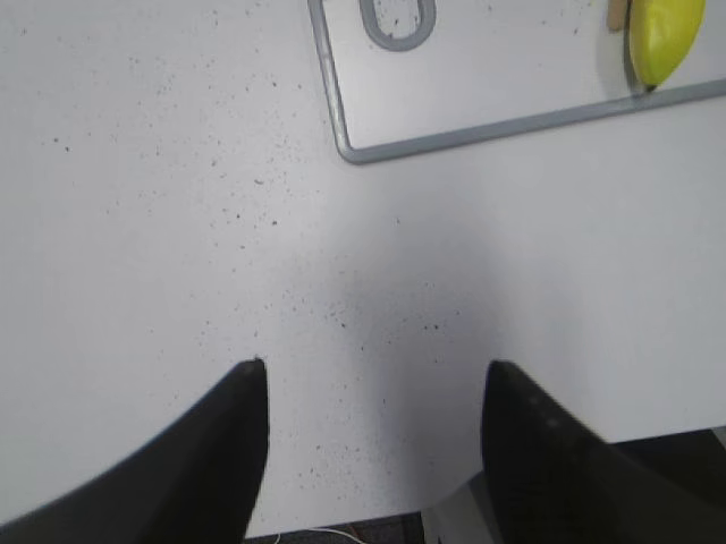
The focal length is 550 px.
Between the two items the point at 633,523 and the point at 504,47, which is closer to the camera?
the point at 633,523

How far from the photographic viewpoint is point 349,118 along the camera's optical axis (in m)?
0.311

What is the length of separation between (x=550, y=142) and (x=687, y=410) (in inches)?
7.17

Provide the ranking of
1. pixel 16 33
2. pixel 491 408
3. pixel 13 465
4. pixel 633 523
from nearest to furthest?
pixel 633 523 → pixel 491 408 → pixel 16 33 → pixel 13 465

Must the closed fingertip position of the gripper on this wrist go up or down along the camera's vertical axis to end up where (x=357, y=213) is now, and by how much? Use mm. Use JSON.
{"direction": "up", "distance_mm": 57}

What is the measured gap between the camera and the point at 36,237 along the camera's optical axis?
32.3 cm

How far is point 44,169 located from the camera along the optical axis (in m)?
0.319

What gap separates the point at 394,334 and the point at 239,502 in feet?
0.778

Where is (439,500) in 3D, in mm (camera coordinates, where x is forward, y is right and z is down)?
(343, 45, 150)

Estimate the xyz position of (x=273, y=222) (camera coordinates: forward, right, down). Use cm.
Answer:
(32.5, -5.4, -1.9)

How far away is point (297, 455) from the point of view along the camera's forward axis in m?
0.339

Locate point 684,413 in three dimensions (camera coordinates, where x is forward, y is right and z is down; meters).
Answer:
(0.338, 0.191, 0.095)

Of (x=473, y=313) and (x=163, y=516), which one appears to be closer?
(x=163, y=516)

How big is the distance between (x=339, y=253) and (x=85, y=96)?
0.549 feet

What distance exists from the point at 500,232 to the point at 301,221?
0.384ft

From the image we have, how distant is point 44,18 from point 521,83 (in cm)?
26.6

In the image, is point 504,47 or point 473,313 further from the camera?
point 473,313

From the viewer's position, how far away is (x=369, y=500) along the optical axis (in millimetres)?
343

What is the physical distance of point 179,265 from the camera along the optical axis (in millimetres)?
326

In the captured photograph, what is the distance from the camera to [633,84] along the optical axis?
309 mm

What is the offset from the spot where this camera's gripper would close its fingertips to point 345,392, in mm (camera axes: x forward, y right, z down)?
(216, -15, 50)

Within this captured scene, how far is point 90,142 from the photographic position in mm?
318

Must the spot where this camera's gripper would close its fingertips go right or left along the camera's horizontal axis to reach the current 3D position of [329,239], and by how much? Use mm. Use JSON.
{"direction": "left", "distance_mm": 24}

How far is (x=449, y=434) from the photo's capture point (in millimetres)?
339

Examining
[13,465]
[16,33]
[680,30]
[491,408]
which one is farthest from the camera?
[13,465]

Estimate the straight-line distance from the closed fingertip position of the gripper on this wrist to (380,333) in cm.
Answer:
21.2

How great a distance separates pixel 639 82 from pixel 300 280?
22.0cm
